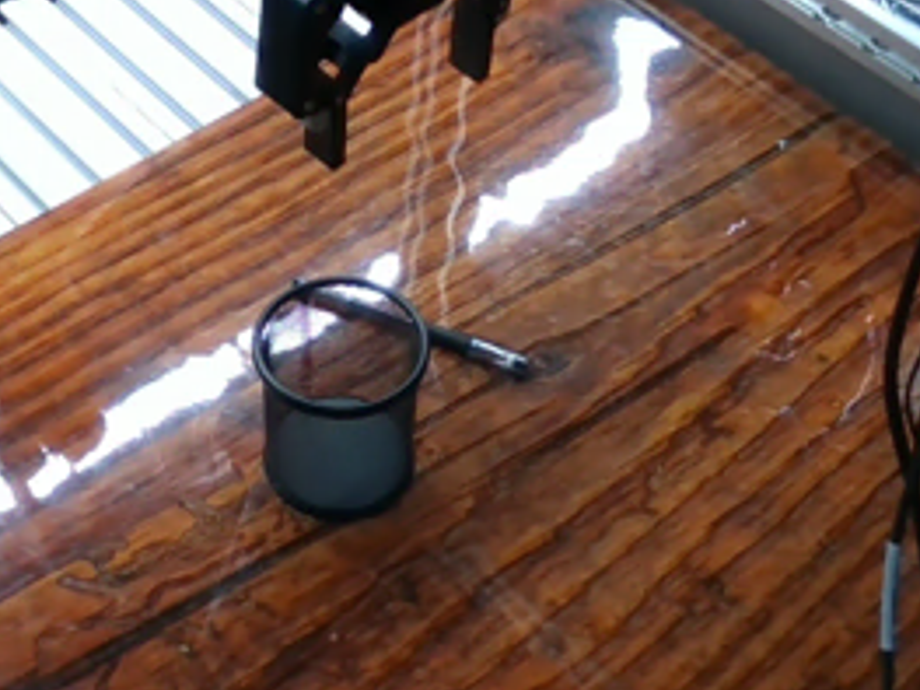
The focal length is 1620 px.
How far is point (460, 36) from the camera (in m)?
0.753
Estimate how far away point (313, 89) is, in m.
0.671
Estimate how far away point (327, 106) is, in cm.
69.4
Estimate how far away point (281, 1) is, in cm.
64.4
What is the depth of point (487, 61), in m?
0.749
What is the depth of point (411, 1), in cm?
66.8
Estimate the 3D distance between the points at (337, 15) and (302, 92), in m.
0.043
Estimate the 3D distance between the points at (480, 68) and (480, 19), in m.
0.026
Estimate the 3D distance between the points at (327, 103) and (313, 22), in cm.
5.4
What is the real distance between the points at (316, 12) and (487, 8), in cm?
11.9
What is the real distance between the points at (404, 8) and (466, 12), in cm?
7.7
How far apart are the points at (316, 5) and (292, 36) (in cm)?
1.8
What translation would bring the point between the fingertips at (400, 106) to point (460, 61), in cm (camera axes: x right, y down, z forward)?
2.9, -2.5, 1.8
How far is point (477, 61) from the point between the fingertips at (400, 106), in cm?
4.3
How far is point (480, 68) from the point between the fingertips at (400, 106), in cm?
4.3
